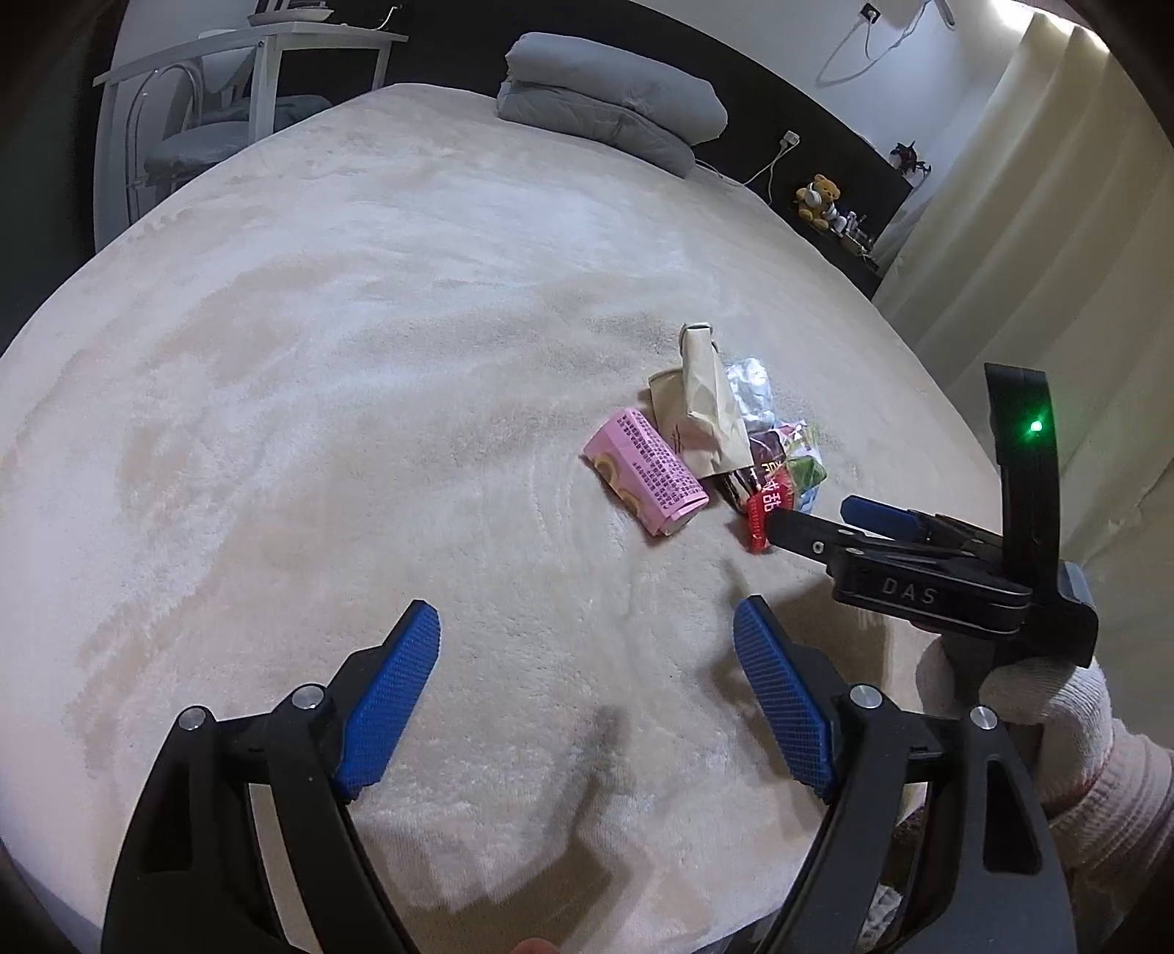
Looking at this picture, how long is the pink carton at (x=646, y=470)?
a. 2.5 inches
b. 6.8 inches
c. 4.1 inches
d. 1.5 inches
a.
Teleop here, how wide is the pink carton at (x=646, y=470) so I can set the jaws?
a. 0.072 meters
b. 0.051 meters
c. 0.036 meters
c.
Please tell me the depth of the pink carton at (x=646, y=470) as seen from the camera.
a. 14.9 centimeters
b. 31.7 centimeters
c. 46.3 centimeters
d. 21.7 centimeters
d.
